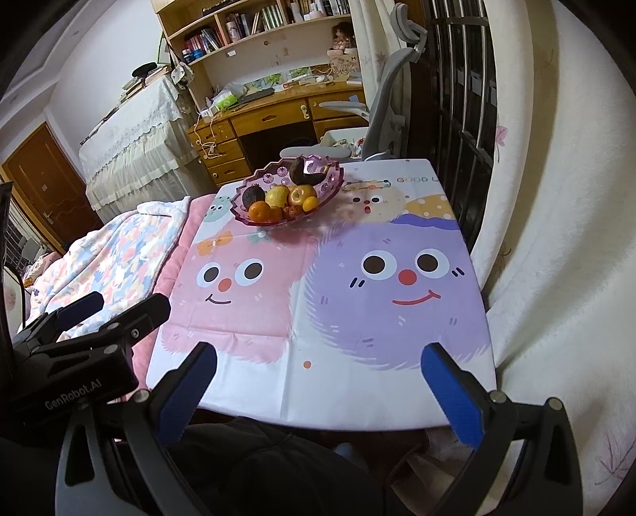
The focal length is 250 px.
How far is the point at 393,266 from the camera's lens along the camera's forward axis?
43.3 cm

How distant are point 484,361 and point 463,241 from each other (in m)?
0.241

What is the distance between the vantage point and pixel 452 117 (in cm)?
63.0

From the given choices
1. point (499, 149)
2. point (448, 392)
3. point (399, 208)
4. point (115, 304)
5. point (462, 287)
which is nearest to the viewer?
point (448, 392)

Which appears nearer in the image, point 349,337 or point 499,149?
point 499,149

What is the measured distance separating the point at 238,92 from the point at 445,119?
1472mm

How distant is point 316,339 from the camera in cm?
38.9

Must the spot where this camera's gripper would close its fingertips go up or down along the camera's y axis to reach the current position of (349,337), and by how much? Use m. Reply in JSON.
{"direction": "down", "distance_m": 0.065}

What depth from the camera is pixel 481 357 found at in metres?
0.303

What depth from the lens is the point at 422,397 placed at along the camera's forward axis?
298 mm

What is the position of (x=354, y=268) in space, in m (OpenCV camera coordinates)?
(0.065, -0.009, 0.450)

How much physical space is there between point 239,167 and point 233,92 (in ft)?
1.916

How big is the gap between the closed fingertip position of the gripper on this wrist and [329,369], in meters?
0.252

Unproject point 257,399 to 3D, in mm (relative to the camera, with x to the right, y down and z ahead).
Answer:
(-100, 204, 348)

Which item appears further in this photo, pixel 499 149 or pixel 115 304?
pixel 115 304

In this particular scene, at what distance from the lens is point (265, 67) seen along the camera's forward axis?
1.295m

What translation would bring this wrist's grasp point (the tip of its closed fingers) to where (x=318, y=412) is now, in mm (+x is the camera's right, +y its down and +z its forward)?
(-2, 171, 191)

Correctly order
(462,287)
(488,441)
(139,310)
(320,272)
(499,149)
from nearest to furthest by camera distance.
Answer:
(488,441)
(139,310)
(499,149)
(462,287)
(320,272)

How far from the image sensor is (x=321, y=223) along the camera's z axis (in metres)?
0.537

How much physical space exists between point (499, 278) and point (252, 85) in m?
2.000

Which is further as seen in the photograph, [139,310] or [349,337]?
[349,337]

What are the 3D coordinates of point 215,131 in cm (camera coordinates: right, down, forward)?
(-66.6, -91.1, 126.8)

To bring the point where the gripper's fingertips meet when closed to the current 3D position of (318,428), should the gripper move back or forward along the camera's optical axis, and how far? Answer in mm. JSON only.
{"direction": "forward", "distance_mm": 178}

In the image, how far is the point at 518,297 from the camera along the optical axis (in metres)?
0.221

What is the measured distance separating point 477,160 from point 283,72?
1586mm

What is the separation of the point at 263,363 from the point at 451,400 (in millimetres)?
350

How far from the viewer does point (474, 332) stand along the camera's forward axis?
12.95 inches
